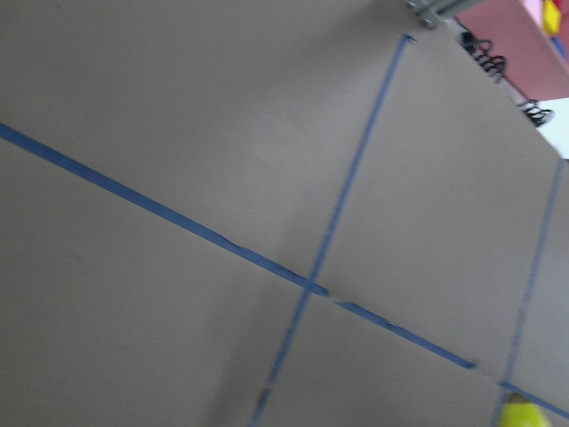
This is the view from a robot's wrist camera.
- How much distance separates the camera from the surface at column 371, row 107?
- 49.5 centimetres
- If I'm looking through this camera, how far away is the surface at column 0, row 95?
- 30.3 centimetres
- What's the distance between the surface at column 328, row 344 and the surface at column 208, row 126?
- 25.5 centimetres
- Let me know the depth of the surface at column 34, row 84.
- 31.5 centimetres
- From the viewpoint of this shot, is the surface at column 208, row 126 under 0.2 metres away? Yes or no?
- no
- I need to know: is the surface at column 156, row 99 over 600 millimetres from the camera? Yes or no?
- no
